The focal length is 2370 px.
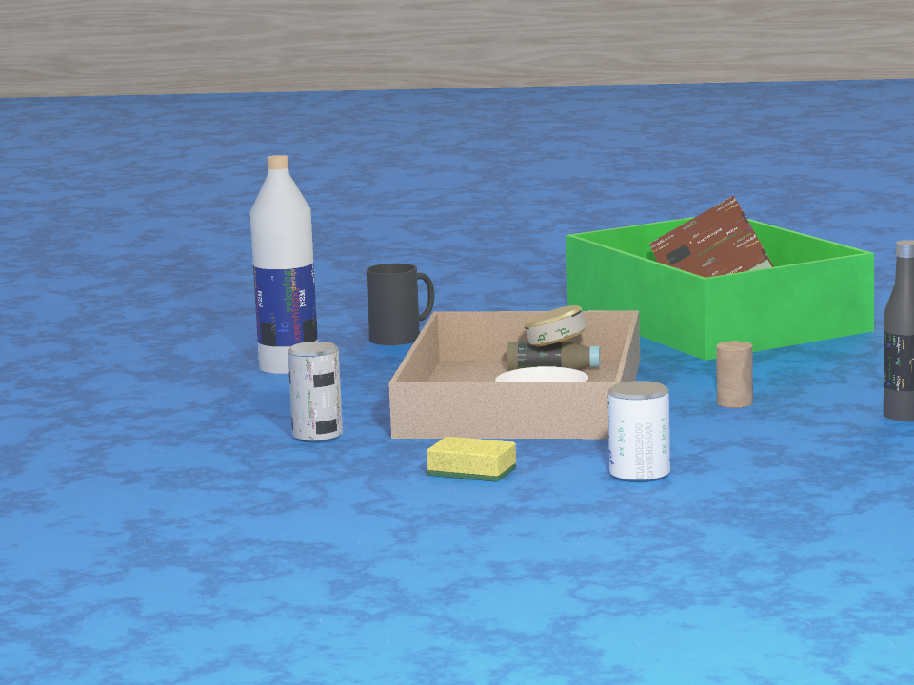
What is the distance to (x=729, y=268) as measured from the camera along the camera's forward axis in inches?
138.97

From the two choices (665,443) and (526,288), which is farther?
(526,288)

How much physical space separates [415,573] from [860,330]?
119.1 centimetres

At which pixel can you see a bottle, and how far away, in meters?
[552,356], 3.355 meters

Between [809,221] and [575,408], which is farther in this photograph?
[809,221]

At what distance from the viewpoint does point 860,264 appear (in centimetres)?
351.7

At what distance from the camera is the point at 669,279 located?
3478 millimetres

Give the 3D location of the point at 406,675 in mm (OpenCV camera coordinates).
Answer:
(-49, 323, 2292)

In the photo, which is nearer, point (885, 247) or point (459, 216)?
point (885, 247)

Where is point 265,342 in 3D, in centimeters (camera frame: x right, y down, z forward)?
(-27.9, -0.1, 344.1)

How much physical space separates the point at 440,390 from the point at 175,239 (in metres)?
1.489

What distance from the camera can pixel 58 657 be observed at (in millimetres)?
2373

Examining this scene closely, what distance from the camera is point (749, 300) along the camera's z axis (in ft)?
11.279

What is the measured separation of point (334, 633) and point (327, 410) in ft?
2.286

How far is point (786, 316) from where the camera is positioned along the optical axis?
3.474m

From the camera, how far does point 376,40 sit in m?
6.301

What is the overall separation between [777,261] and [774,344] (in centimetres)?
30.1

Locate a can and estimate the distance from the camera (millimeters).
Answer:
(315,391), 3064 millimeters

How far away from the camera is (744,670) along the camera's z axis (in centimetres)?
227.4
